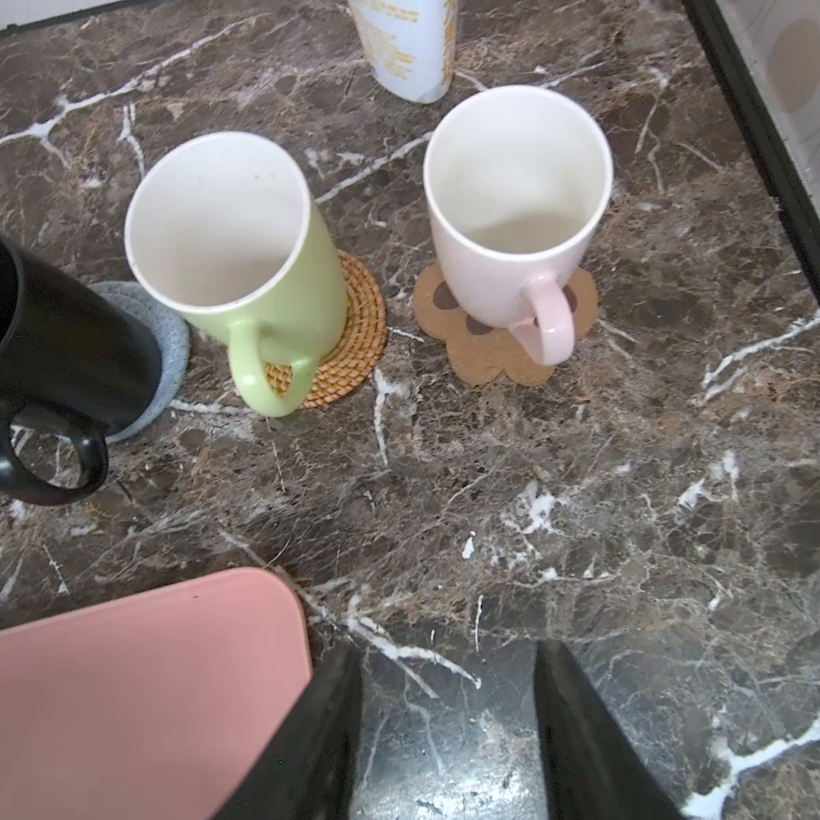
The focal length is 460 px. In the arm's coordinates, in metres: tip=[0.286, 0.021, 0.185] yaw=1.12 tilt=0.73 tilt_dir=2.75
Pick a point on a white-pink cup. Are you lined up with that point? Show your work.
White-pink cup: pixel (519, 158)
Where the gripper would land if it went straight down: (464, 587)
Gap right in the picture ≈ 0.029 m
Gap up in the picture ≈ 0.200 m
Picture right, in the arm's axes = (cos(yaw), sin(yaw)) = (cos(1.12), sin(1.12)) = (0.436, 0.900)
Picture up, in the arm's axes = (-sin(yaw), cos(yaw)) = (-0.900, 0.436)
Move = gap right × picture right + gap up × picture up = 0.029 × (0.436, 0.900) + 0.200 × (-0.900, 0.436) = (-0.167, 0.113) m
Goal = tip + move = (0.286, 0.021) + (-0.167, 0.113) = (0.119, 0.134) m
Distance to move = √((-0.167)² + 0.113²) = 0.202 m
Lined up (within 0.02 m)? 0.202 ≥ 0.02, so no
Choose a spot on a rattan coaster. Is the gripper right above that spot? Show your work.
Rattan coaster: pixel (346, 368)
Where the gripper would land if it went straight down: (464, 587)
Gap right in the picture ≈ -0.075 m
Gap up in the picture ≈ 0.121 m
Picture right, in the arm's axes = (cos(yaw), sin(yaw)) = (cos(1.12), sin(1.12)) = (0.436, 0.900)
Picture up, in the arm's axes = (-sin(yaw), cos(yaw)) = (-0.900, 0.436)
Move = gap right × picture right + gap up × picture up = -0.075 × (0.436, 0.900) + 0.121 × (-0.900, 0.436) = (-0.142, -0.015) m
Goal = tip + move = (0.286, 0.021) + (-0.142, -0.015) = (0.144, 0.006) m
Distance to move = √((-0.142)² + (-0.015)²) = 0.143 m
Lined up (within 0.02 m)? 0.143 ≥ 0.02, so no
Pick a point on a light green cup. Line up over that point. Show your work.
Light green cup: pixel (232, 254)
Where the gripper would land if it went straight down: (464, 587)
Gap right in the picture ≈ -0.129 m
Gap up in the picture ≈ 0.166 m
Picture right, in the arm's axes = (cos(yaw), sin(yaw)) = (cos(1.12), sin(1.12)) = (0.436, 0.900)
Picture up, in the arm's axes = (-sin(yaw), cos(yaw)) = (-0.900, 0.436)
Move = gap right × picture right + gap up × picture up = -0.129 × (0.436, 0.900) + 0.166 × (-0.900, 0.436) = (-0.206, -0.044) m
Goal = tip + move = (0.286, 0.021) + (-0.206, -0.044) = (0.080, -0.023) m
Distance to move = √((-0.206)² + (-0.044)²) = 0.211 m
Lined up before the move (within 0.02 m)? 0.211 ≥ 0.02, so no
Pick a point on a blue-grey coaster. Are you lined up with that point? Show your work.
Blue-grey coaster: pixel (178, 348)
Where the gripper would land if it went straight down: (464, 587)
Gap right in the picture ≈ -0.187 m
Gap up in the picture ≈ 0.134 m
Picture right, in the arm's axes = (cos(yaw), sin(yaw)) = (cos(1.12), sin(1.12)) = (0.436, 0.900)
Picture up, in the arm's axes = (-sin(yaw), cos(yaw)) = (-0.900, 0.436)
Move = gap right × picture right + gap up × picture up = -0.187 × (0.436, 0.900) + 0.134 × (-0.900, 0.436) = (-0.202, -0.110) m
Goal = tip + move = (0.286, 0.021) + (-0.202, -0.110) = (0.084, -0.089) m
Distance to move = √((-0.202)² + (-0.110)²) = 0.230 m
Lined up (within 0.02 m)? 0.230 ≥ 0.02, so no
